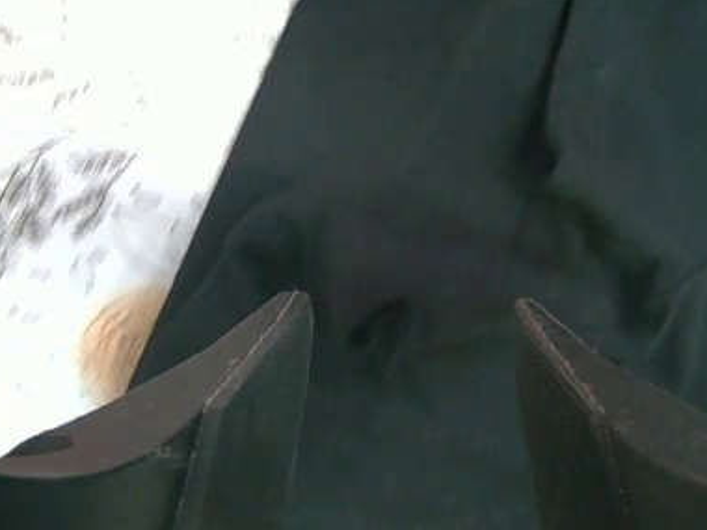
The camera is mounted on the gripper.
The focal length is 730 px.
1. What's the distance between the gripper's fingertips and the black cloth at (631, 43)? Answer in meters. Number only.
0.150
